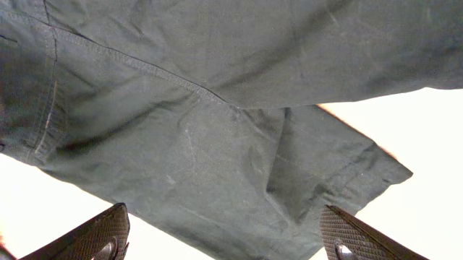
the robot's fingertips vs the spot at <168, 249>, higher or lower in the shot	Higher.
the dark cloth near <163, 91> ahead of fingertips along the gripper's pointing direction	19cm.
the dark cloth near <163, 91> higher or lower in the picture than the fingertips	Higher.
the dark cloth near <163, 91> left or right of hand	Left.
